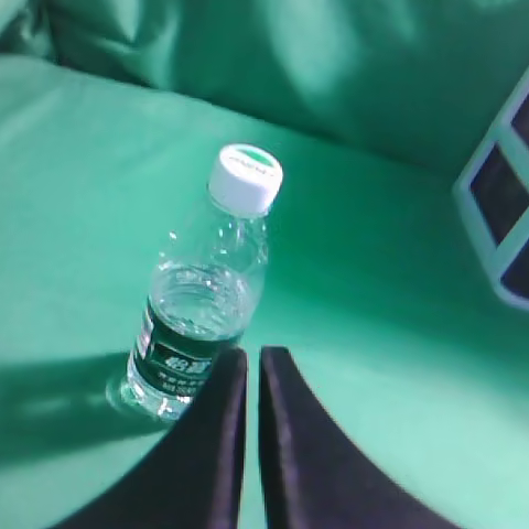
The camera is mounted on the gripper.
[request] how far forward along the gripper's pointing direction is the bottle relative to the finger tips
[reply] 152 millimetres
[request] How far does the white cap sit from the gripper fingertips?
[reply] 131 millimetres
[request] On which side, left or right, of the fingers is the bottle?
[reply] Left
